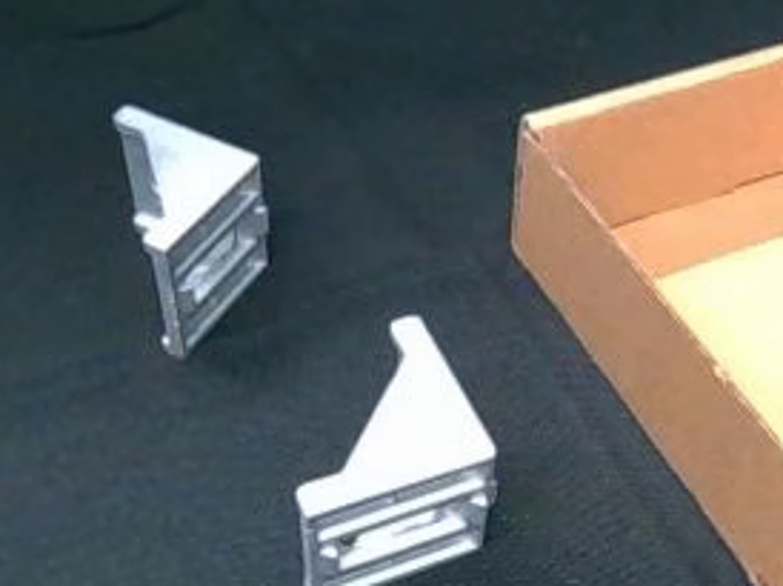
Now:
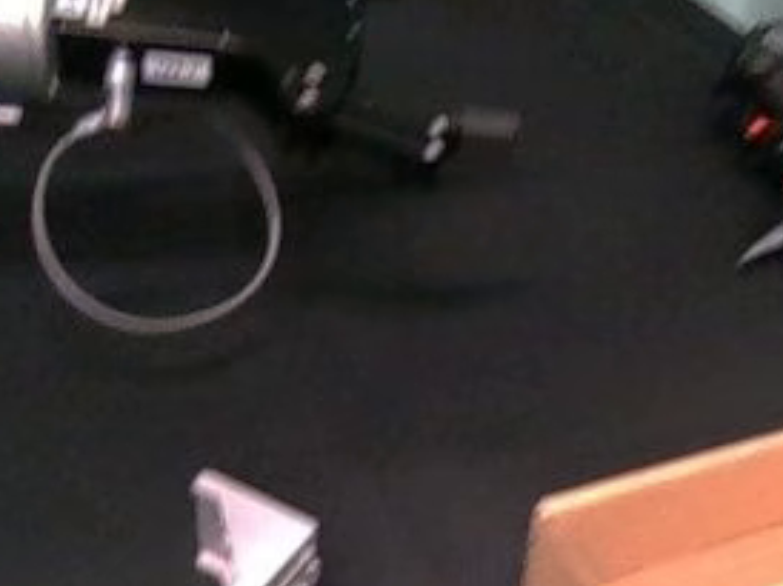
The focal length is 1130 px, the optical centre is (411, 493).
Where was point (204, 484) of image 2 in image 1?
[125, 120]
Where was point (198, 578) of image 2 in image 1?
[132, 239]
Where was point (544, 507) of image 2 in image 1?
[531, 121]
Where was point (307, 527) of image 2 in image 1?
[245, 162]
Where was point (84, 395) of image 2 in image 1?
[1, 58]
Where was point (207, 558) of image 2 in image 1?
[142, 219]
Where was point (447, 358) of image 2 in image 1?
[425, 2]
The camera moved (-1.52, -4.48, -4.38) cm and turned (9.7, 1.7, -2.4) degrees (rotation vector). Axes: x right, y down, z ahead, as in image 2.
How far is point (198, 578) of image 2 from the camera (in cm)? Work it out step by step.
Match in image 1: (132, 239)
Lens distortion: small
Without the rotation = (132, 239) rotated by (-9.7, -1.7, 2.4) degrees = (110, 421)
Shift in y = 421 - 578 = -157 px
Pixels from centre = 421 - 493 = -72 px
Depth = (focal length * move down - pixels from centre * move ahead) / shift = (1130 * (-4.48) - (-72) * (-4.38)) / (-157) = (-5062.4 - 315.36) / (-157) = -5377.76 / (-157) = 34.3 cm
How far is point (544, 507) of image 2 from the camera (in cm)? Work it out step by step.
Match in image 1: (531, 121)
Lens distortion: small
Without the rotation = (531, 121) rotated by (-9.7, -1.7, 2.4) degrees = (504, 329)
Shift in y = 329 - 507 = -178 px
Pixels from centre = 329 - 493 = -164 px
Depth = (focal length * move down - pixels from centre * move ahead) / shift = (1130 * (-4.48) - (-164) * (-4.38)) / (-178) = (-5062.4 - 718.32) / (-178) = -5780.72 / (-178) = 32.5 cm
